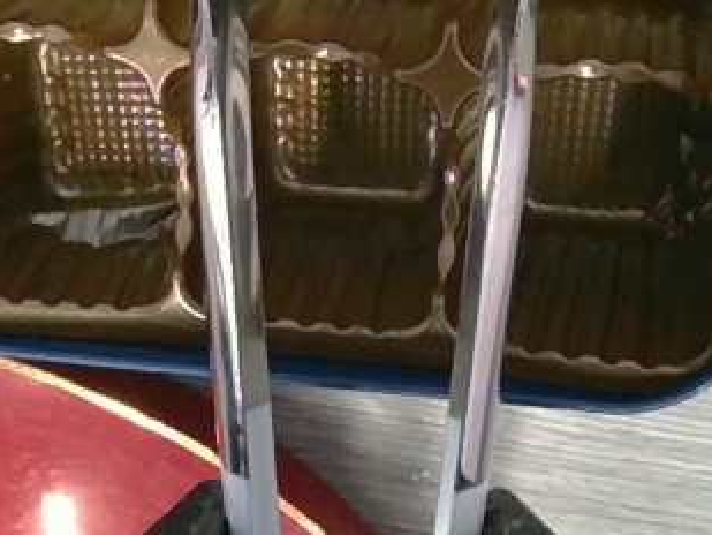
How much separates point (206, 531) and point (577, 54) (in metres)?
0.09

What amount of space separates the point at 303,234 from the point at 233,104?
0.08 meters

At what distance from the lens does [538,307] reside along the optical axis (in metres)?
0.17

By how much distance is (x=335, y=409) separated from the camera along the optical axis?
230mm

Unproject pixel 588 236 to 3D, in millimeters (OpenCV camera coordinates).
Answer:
(44, -6, 191)

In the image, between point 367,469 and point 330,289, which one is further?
point 367,469

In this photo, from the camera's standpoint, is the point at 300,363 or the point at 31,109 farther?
the point at 31,109

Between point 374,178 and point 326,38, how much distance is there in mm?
47

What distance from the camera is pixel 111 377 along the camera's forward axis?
213mm

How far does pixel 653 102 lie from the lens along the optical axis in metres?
0.18

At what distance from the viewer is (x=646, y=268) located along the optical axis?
178mm

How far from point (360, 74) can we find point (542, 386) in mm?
72

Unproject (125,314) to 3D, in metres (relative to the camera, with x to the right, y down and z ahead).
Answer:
(-0.038, 0.008, 0.166)

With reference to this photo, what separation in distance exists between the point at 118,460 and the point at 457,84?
0.474 ft

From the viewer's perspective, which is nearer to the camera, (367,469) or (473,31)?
(473,31)

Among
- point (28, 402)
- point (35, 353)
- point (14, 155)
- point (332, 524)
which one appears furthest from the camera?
point (28, 402)

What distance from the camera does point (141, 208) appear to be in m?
0.19

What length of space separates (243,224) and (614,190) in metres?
0.10

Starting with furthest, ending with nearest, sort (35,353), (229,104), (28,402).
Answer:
(28,402) → (35,353) → (229,104)

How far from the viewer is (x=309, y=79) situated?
0.19 meters

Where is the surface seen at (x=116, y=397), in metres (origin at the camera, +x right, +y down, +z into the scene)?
(-0.050, 0.027, 0.205)

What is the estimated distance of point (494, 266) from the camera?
11.6 centimetres

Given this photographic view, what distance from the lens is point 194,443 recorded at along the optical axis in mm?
207
